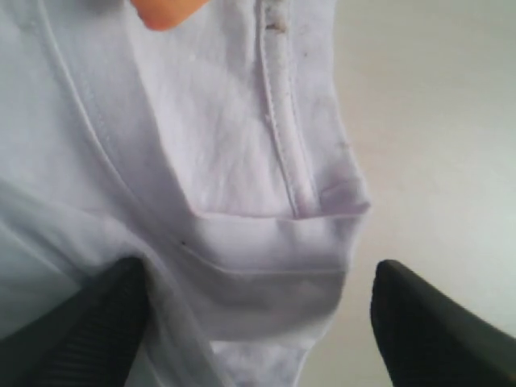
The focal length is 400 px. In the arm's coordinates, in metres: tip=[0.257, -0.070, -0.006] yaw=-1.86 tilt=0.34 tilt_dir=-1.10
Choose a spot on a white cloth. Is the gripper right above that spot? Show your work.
White cloth: pixel (185, 148)
Where the gripper would land: (261, 289)
Gap right in the image ≈ -0.022 m
Gap up in the image ≈ 0.042 m
Image right, in the arm's axes = (cos(yaw), sin(yaw)) = (cos(-1.86), sin(-1.86)) = (-0.285, -0.958)
Image up, in the arm's axes = (-sin(yaw), cos(yaw)) = (0.958, -0.285)
Move = gap right · image right + gap up · image up = -0.022 · (-0.285, -0.958) + 0.042 · (0.958, -0.285) = (0.047, 0.009) m
New position = tip + move = (0.257, -0.070) + (0.047, 0.009) = (0.304, -0.061) m
Length of the move = √(0.047² + 0.009²) = 0.048 m
Lined up (within 0.02 m)? 0.048 ≥ 0.02, so no
